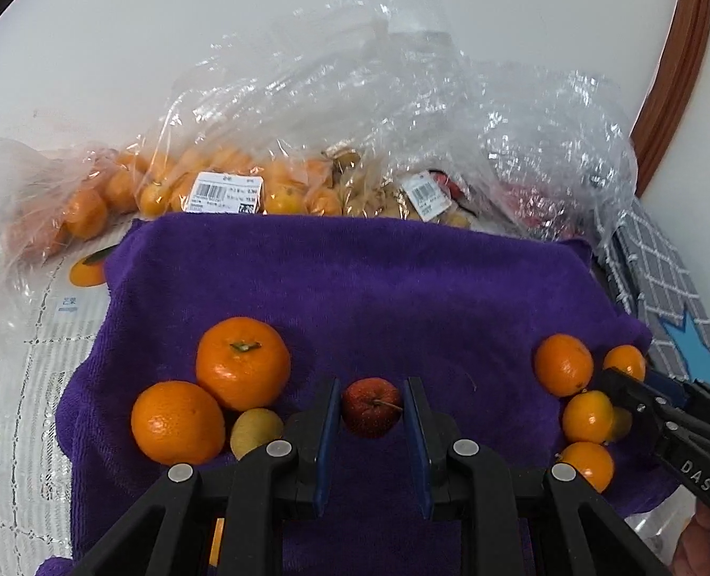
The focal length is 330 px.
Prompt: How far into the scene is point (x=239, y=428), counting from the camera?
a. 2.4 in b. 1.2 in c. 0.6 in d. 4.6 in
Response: d

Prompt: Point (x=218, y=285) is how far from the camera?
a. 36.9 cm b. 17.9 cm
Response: b

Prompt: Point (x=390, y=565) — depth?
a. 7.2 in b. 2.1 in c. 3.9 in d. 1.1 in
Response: c

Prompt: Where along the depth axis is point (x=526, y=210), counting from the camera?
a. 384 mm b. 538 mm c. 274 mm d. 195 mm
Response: c

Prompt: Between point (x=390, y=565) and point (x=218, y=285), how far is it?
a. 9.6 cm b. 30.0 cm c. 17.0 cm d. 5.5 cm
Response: c

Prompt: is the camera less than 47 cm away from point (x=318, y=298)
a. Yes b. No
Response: a

